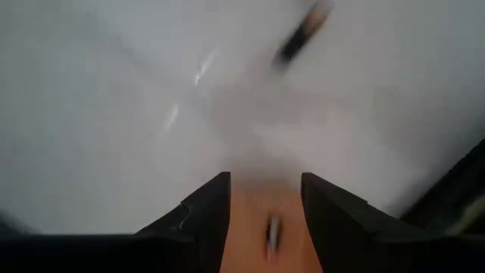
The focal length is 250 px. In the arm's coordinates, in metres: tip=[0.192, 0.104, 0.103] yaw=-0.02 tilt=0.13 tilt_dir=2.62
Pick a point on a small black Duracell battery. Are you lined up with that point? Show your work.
Small black Duracell battery: at (317, 15)
Spot straight below the gripper: (271, 122)
Error right in the picture ≈ 0.031 m
Error up in the picture ≈ 0.085 m
Picture right, in the arm's axes = (cos(yaw), sin(yaw)) = (cos(-0.02), sin(-0.02)) = (1.000, -0.020)
Picture up, in the arm's axes = (-sin(yaw), cos(yaw)) = (0.020, 1.000)
Move = error right × picture right + error up × picture up = 0.031 × (1.000, -0.020) + 0.085 × (0.020, 1.000) = (0.033, 0.084) m
New position = tip + move = (0.192, 0.104) + (0.033, 0.084) = (0.225, 0.188) m
Distance to move = √(0.033² + 0.084²) = 0.090 m
Lined up (within 0.02 m)? 0.090 ≥ 0.02, so no
